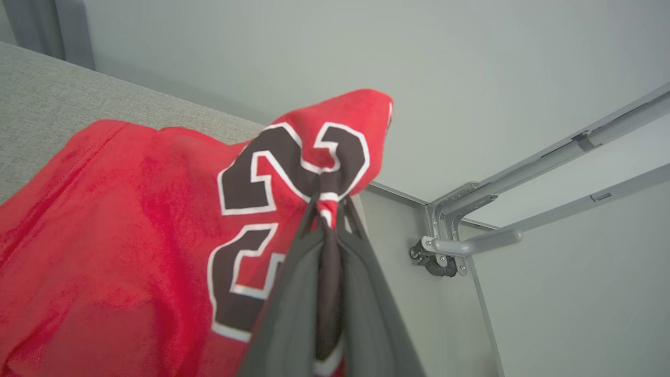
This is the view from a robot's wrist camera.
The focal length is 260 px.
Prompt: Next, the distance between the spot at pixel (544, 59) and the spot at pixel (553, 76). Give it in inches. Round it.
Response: 2 inches

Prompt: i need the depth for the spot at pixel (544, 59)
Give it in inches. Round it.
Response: 17 inches

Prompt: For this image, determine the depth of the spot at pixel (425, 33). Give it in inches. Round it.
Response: 16 inches

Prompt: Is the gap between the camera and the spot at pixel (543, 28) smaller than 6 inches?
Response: no

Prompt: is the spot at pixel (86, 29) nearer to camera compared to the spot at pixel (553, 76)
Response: yes

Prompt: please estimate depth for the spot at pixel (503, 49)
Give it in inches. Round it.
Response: 16 inches

